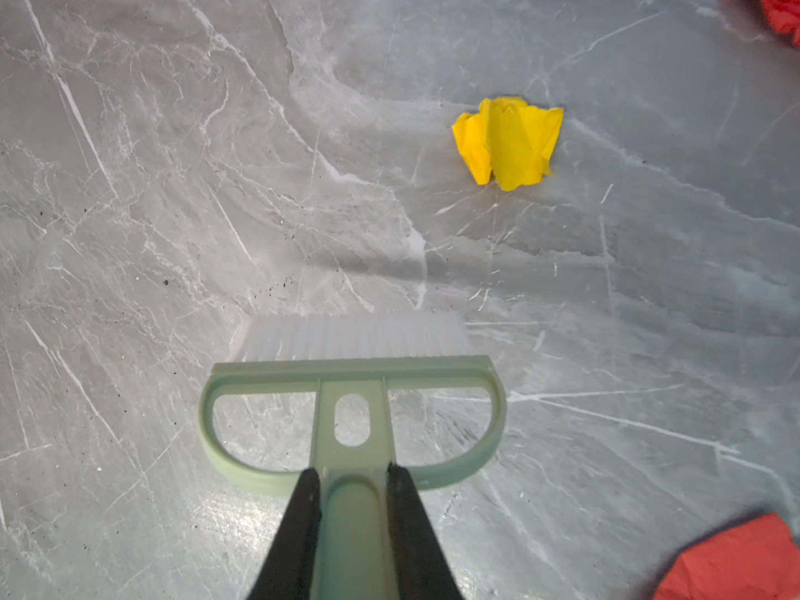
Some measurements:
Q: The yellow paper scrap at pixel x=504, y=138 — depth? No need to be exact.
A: 0.21 m
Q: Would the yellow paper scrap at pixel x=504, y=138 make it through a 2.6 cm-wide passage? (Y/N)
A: N
